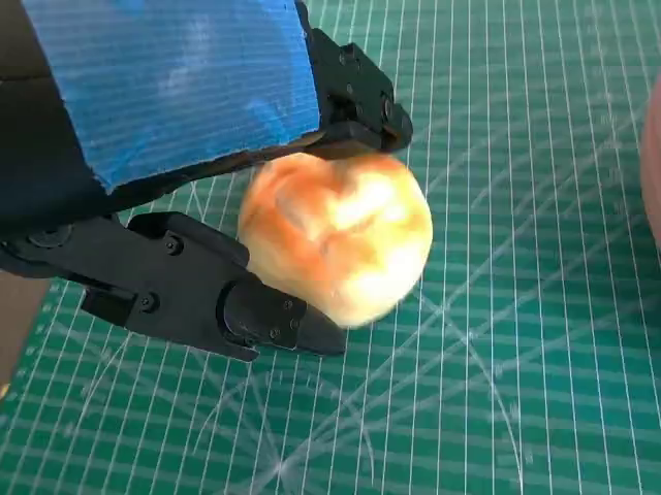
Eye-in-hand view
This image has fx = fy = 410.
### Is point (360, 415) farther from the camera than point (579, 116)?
nope

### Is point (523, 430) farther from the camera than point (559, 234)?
nope

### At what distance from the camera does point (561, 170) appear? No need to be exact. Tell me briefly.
Maybe 0.19 m.

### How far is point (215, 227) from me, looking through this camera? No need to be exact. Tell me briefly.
0.20 m from the camera.

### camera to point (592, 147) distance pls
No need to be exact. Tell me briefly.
Roughly 0.20 m from the viewpoint.

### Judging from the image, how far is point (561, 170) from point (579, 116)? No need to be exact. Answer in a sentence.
That's roughly 0.04 m.

